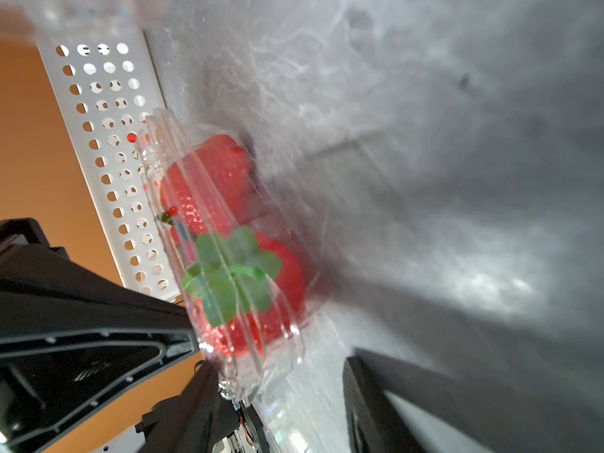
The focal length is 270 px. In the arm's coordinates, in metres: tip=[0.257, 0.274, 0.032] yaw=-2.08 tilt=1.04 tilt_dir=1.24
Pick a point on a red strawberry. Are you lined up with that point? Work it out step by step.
Red strawberry: pixel (292, 282)
Spot straight below the gripper: (334, 341)
Gap right in the picture: about -0.010 m
Gap up in the picture: about 0.029 m
Picture right, in the arm's axes = (cos(yaw), sin(yaw)) = (cos(-2.08), sin(-2.08)) = (-0.487, -0.873)
Picture up, in the arm's axes = (-sin(yaw), cos(yaw)) = (0.873, -0.487)
Move = gap right * picture right + gap up * picture up = -0.010 * (-0.487, -0.873) + 0.029 * (0.873, -0.487) = (0.030, -0.005) m
Target = tip + move = (0.257, 0.274) + (0.030, -0.005) = (0.287, 0.269) m
Distance to move = sqrt(0.030^2 + (-0.005)^2) = 0.030 m
Lined up (within 0.02 m)? 0.030 >= 0.02, so no
